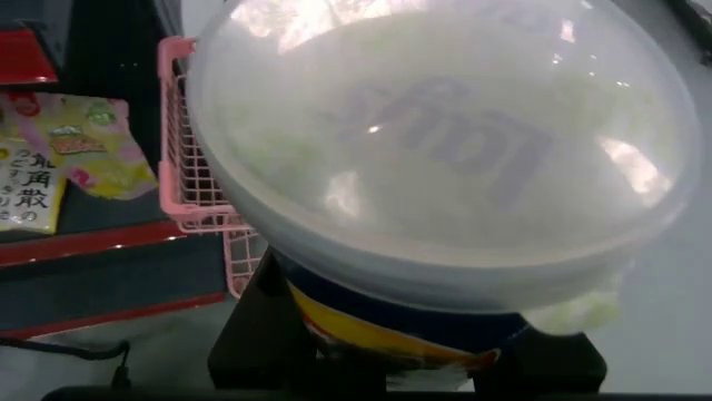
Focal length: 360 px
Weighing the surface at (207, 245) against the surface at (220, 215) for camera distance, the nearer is the surface at (220, 215).
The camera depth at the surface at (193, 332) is 1.033m.
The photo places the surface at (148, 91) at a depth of 0.558m.
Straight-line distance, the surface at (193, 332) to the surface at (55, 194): 0.558m.
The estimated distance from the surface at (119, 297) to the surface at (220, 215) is 0.676m.
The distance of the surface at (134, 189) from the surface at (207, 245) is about 0.404m.
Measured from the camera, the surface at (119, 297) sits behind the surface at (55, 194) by 0.325m.
